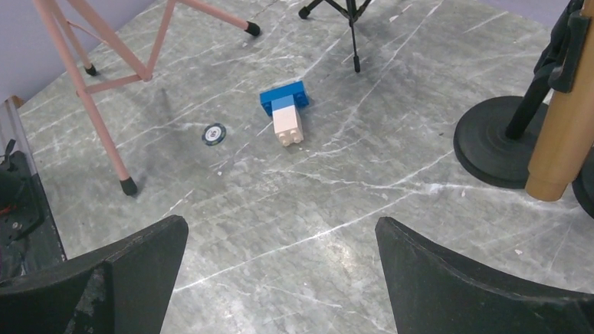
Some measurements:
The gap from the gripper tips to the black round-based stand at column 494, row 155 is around 31 cm.
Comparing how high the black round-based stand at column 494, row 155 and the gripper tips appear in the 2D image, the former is higher.
